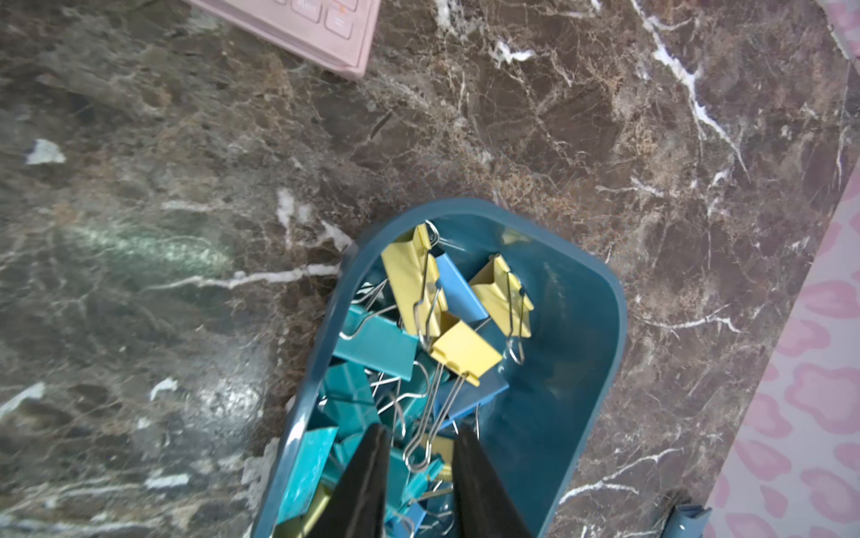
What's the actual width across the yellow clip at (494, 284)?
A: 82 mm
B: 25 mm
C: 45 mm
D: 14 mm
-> B
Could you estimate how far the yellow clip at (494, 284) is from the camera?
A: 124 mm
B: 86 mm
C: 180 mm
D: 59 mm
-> C
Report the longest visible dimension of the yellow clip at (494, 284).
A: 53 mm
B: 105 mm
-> A
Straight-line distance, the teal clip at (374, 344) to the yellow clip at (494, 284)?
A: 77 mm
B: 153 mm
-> A
